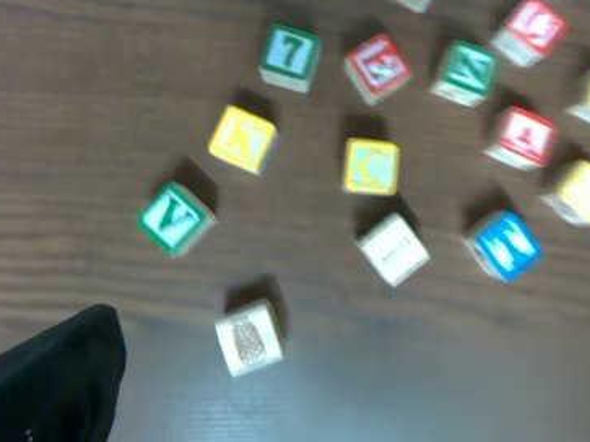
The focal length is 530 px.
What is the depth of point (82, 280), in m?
0.316
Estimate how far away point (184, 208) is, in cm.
30.0
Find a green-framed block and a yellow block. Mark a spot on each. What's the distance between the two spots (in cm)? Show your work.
Green-framed block: pixel (177, 220), depth ~ 29.9 cm
Yellow block: pixel (373, 156), depth ~ 31.7 cm
Gap in the image plane ~ 11.6 cm
Depth gap = 31.7 - 29.9 = 1.8 cm
Straight-line distance = sqrt(gap in the image plane**2 + depth gap**2) = sqrt(11.6**2 + 1.8**2) = 11.7 cm
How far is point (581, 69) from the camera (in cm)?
37.7
